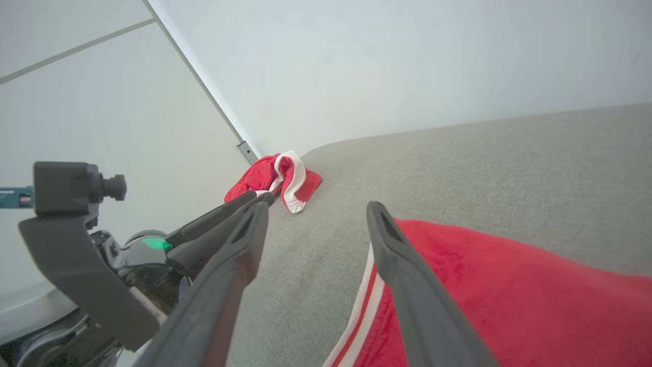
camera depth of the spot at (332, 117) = 68.3 cm
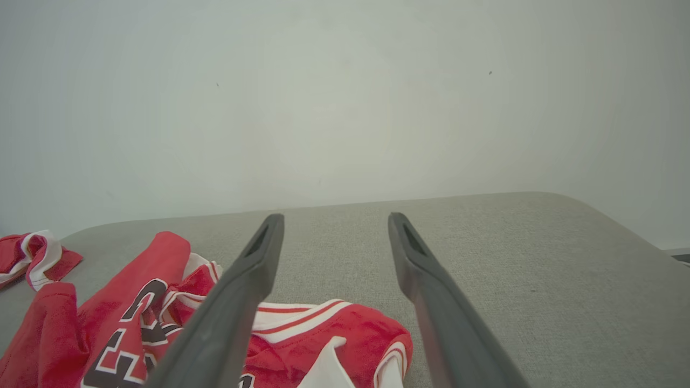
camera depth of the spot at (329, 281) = 29.2 cm
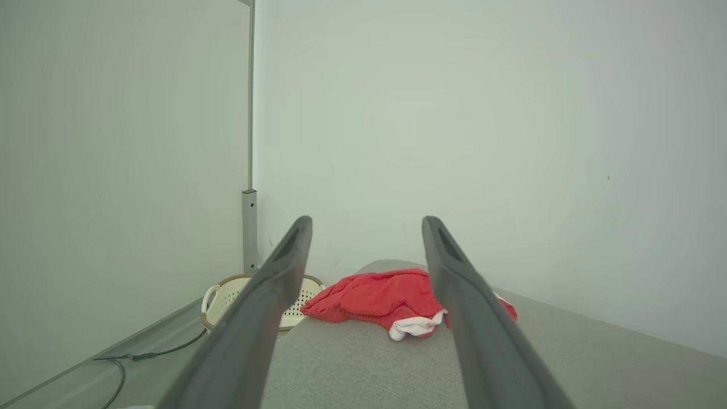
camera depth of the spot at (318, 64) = 71.4 cm
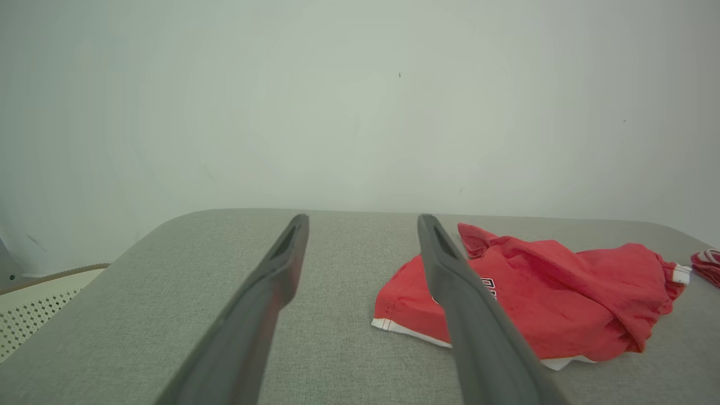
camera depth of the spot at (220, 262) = 33.5 cm
